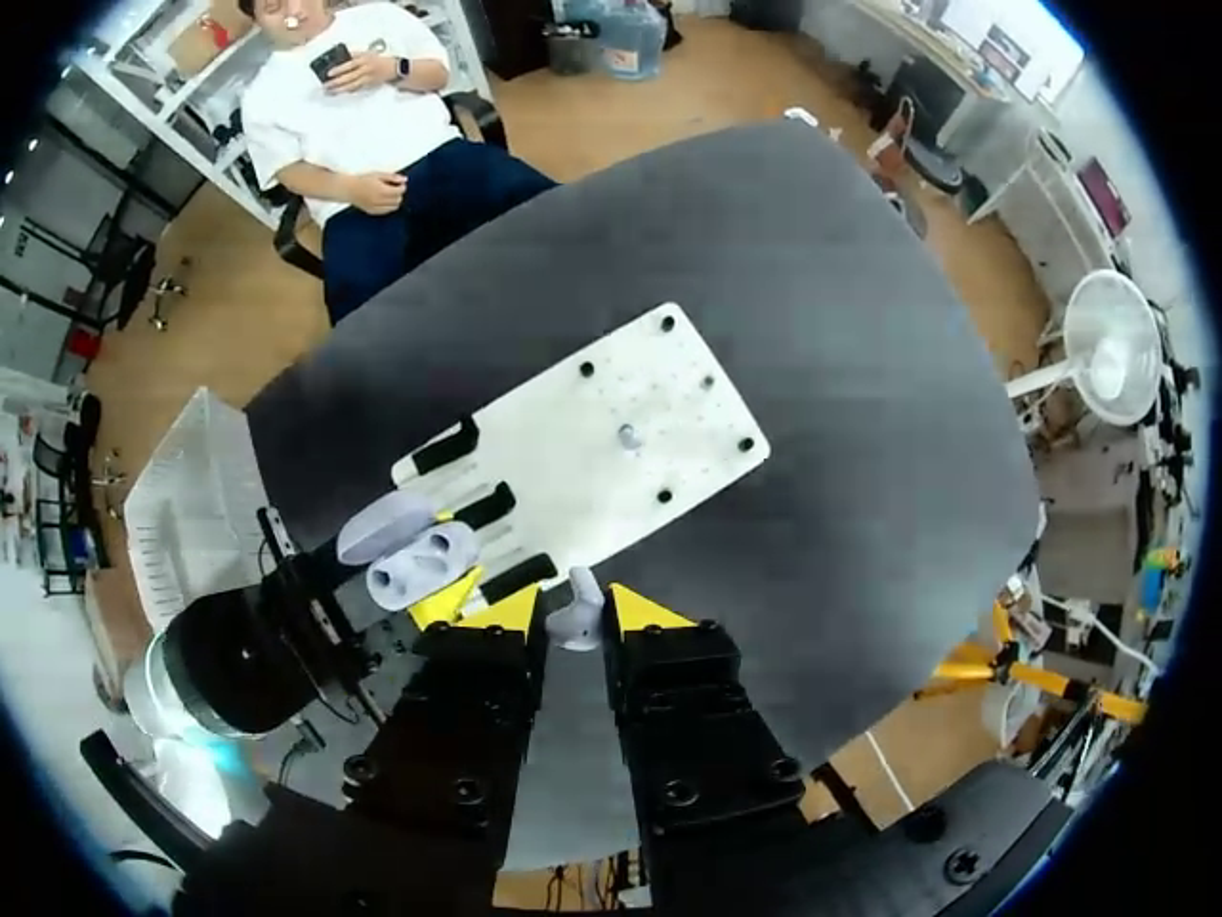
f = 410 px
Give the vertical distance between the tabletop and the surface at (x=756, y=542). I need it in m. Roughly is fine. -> 0.00
